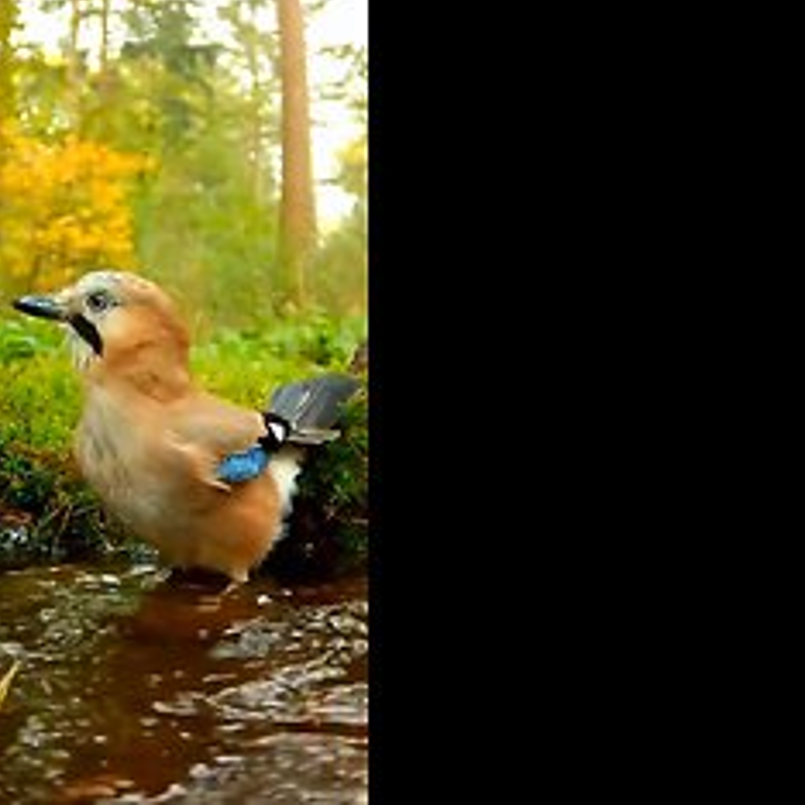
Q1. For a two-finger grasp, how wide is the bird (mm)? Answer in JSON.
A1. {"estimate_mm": 130}

